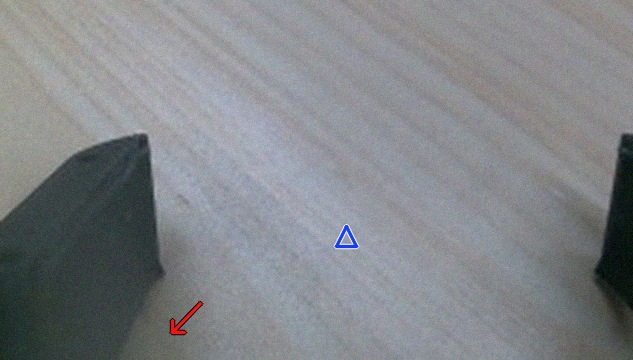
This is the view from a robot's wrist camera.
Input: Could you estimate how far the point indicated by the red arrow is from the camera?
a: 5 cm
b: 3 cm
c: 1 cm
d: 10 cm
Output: d
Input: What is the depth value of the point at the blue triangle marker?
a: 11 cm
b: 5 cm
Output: a
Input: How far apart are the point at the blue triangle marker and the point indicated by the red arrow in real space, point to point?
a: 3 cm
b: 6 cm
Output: a
